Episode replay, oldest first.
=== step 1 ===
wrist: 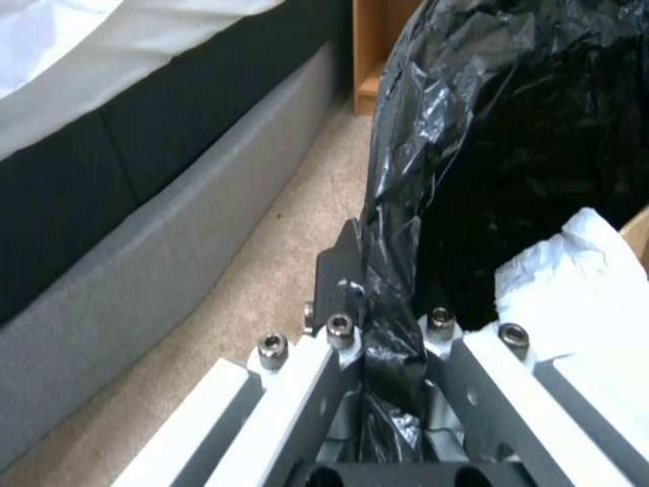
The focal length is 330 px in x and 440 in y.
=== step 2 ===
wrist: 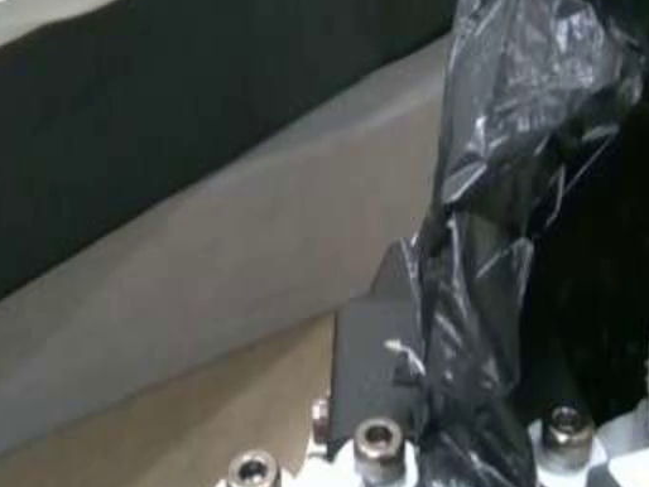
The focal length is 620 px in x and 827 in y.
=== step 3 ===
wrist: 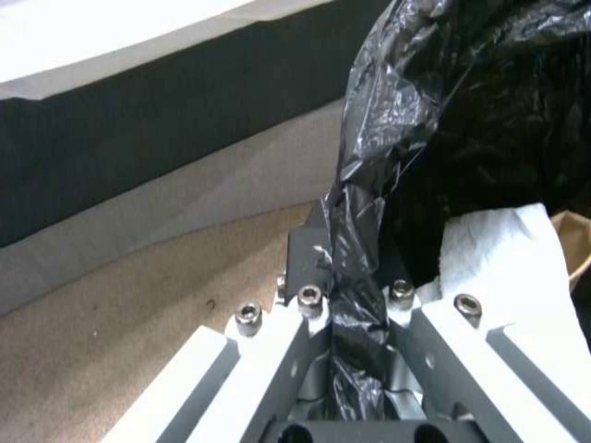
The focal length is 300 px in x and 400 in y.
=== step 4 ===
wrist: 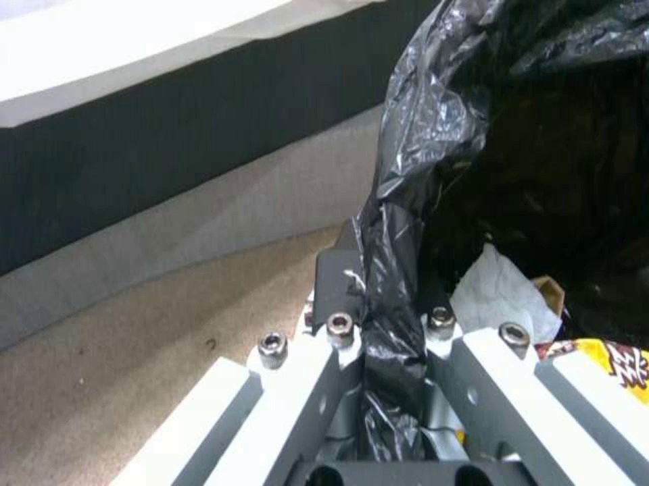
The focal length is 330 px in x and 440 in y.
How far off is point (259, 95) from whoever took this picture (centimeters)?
39.1 cm
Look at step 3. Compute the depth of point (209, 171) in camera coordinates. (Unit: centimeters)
47.6 cm
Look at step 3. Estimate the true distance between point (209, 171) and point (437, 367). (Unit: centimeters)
44.4 cm
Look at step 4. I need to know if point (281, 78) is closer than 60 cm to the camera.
Yes
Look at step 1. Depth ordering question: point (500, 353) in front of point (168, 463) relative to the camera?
No
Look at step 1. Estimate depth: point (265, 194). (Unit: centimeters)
72.7 cm
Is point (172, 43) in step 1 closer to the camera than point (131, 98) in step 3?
No
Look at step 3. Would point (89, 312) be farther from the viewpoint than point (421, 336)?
Yes
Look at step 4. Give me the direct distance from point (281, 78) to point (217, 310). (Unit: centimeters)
28.7 cm
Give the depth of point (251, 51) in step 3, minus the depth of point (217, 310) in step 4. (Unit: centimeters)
-16.6 cm
